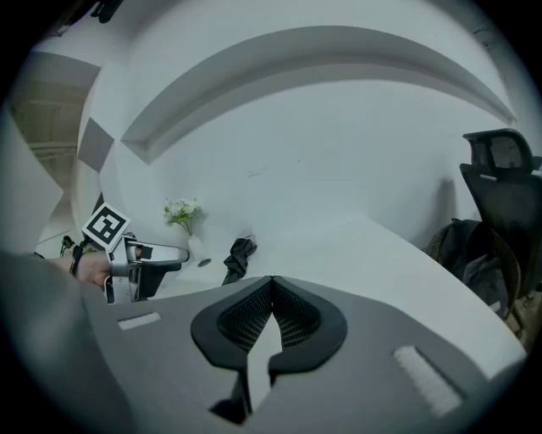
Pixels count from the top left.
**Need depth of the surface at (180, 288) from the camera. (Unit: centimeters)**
34.5 cm, roughly.

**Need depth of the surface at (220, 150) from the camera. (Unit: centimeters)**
45.6 cm, roughly.

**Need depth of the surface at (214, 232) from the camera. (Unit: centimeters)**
54.8 cm, roughly.

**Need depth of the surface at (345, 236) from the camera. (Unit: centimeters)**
38.2 cm, roughly.

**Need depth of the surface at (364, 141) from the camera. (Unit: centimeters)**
36.9 cm, roughly.

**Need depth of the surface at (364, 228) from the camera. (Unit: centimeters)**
38.3 cm, roughly.

